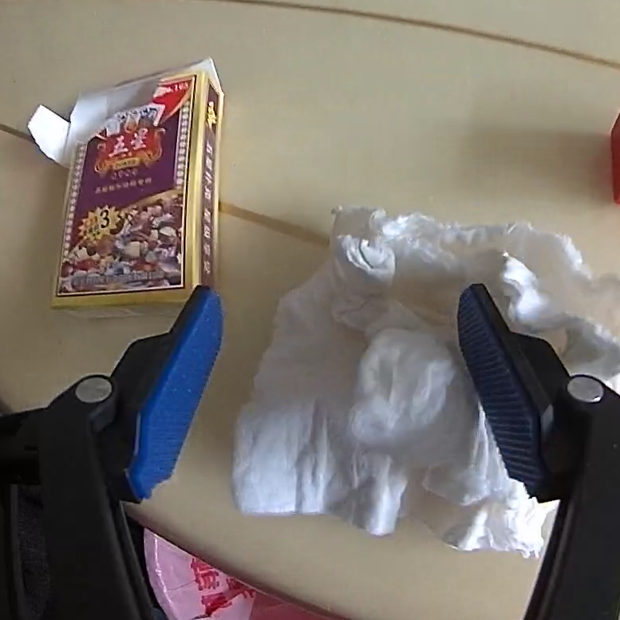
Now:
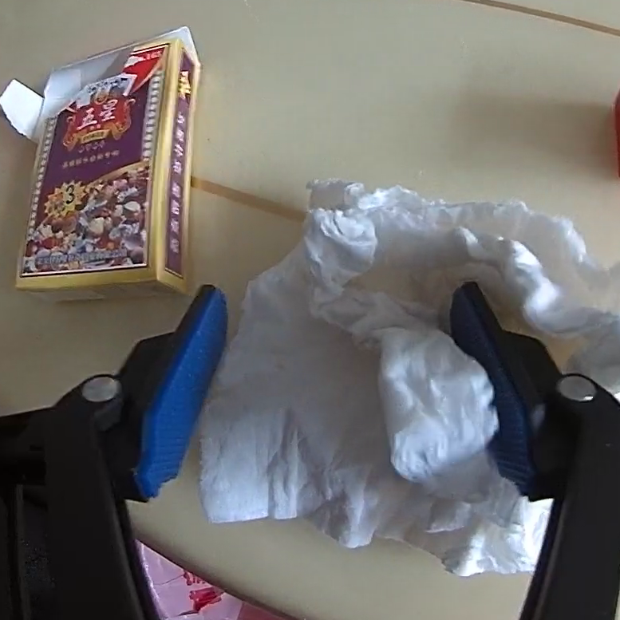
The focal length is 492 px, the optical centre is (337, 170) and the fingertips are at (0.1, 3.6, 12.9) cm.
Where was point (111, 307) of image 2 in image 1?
[141, 323]
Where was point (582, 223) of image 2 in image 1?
[580, 241]
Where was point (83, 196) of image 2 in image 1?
[118, 221]
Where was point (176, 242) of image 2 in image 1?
[209, 264]
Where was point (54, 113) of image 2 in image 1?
[84, 139]
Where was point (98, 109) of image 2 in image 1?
[129, 138]
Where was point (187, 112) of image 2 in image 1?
[214, 141]
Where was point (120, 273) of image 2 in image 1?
[157, 293]
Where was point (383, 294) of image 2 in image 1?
[399, 303]
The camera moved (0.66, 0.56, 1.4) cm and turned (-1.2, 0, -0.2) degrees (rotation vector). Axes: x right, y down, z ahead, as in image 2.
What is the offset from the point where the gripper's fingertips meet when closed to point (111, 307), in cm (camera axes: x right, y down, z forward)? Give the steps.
Match in image 1: (141, 323)
Lens distortion: too large to triangulate
Depth ≈ 14.7 cm
Right of the camera ≈ -7.6 cm
Down from the camera ≈ 4.6 cm
From the fingertips = (right, down, depth) - fingertips = (-7.6, 4.6, 14.7) - (0.1, 3.6, 12.9) = (-7.7, 1.0, 1.8) cm
Would closing now pinch that exact spot? no
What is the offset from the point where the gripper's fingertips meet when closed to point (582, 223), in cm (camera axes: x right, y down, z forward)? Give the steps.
Match in image 1: (580, 241)
Lens distortion: too large to triangulate
Depth ≈ 13.0 cm
Right of the camera ≈ 7.1 cm
Down from the camera ≈ 1.5 cm
From the fingertips = (right, down, depth) - fingertips = (7.1, 1.5, 13.0) - (0.1, 3.6, 12.9) = (7.0, -2.1, 0.1) cm
Would closing now pinch that exact spot? no
